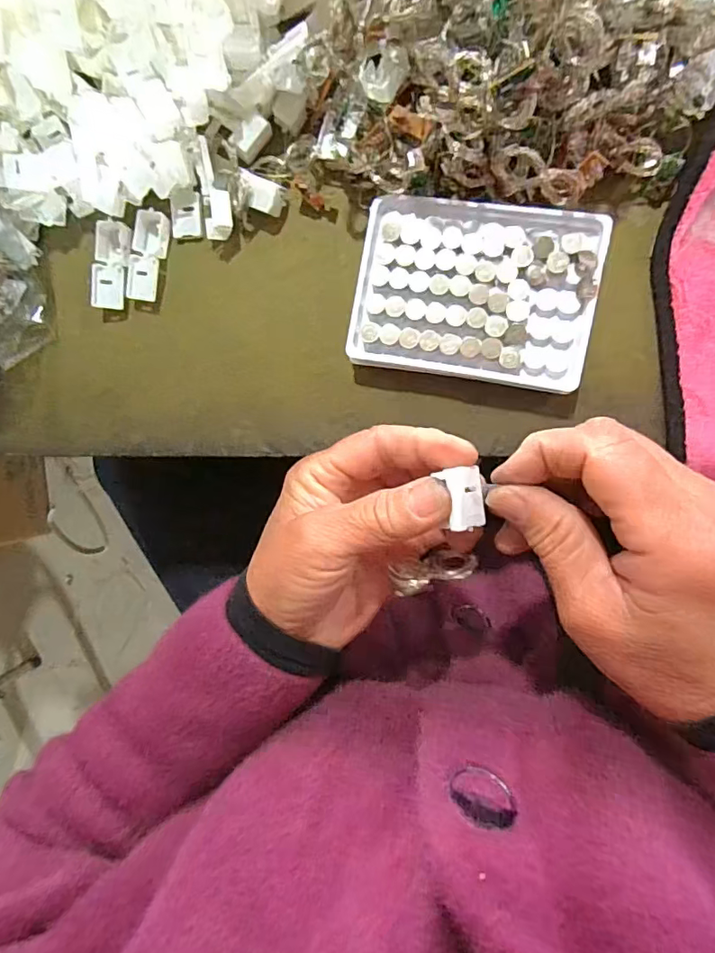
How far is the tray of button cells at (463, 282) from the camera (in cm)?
28.9
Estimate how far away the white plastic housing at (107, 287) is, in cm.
33.1
